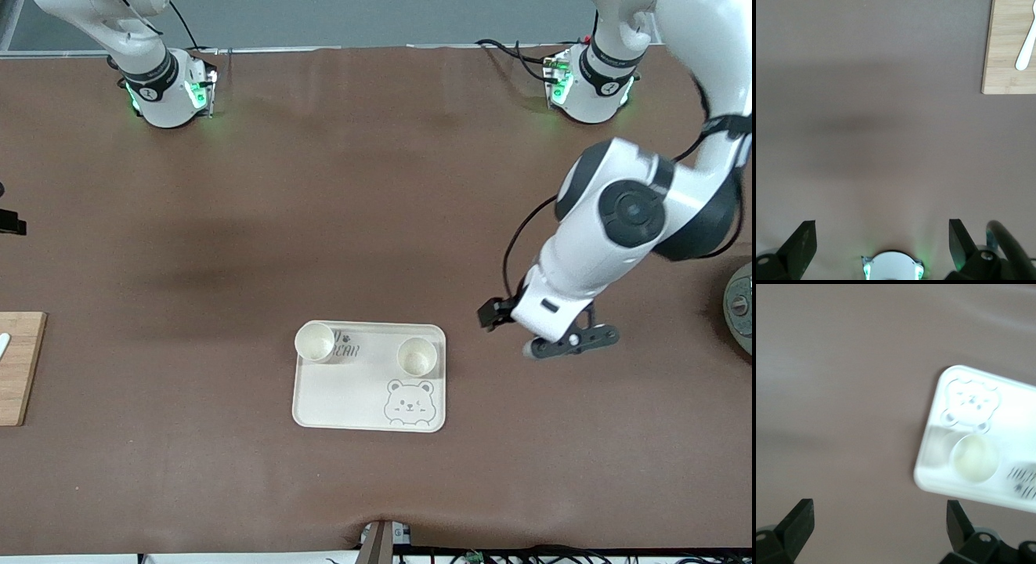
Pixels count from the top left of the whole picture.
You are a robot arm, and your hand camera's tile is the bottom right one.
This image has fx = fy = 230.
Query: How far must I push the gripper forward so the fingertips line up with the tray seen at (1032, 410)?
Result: About 253 millimeters.
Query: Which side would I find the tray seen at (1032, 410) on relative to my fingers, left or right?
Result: Right.
